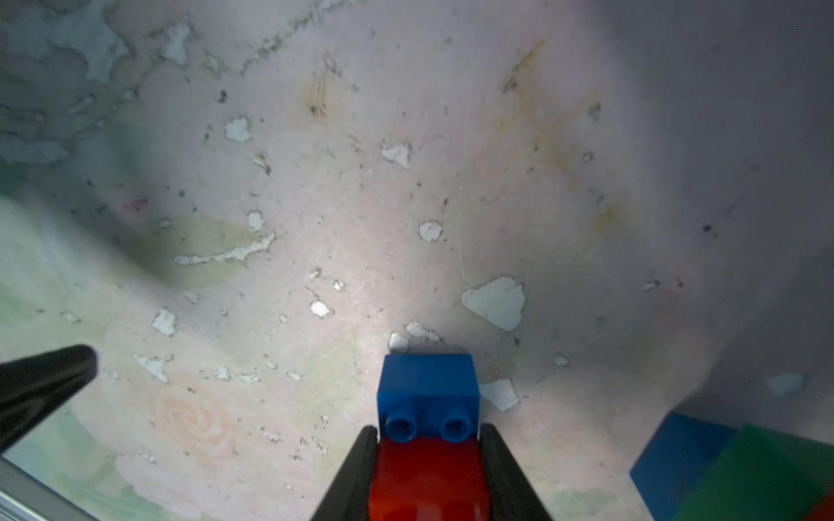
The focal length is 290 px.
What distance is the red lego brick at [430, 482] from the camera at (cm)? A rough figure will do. Approximately 8 centimeters.
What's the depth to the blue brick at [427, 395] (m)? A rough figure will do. Approximately 0.09 meters.
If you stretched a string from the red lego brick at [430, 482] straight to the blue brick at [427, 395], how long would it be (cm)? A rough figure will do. Approximately 2 centimeters.
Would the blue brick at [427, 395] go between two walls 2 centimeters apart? No.
